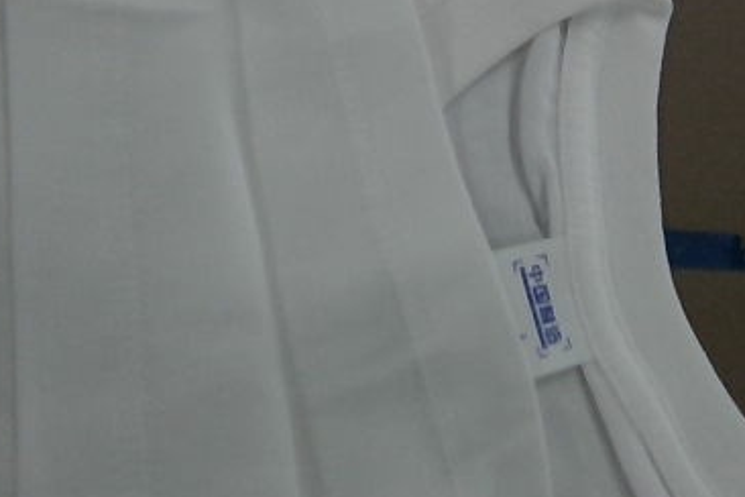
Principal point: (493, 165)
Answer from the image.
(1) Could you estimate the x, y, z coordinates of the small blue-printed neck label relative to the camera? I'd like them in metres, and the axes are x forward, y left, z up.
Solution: (0.220, -0.011, -0.027)
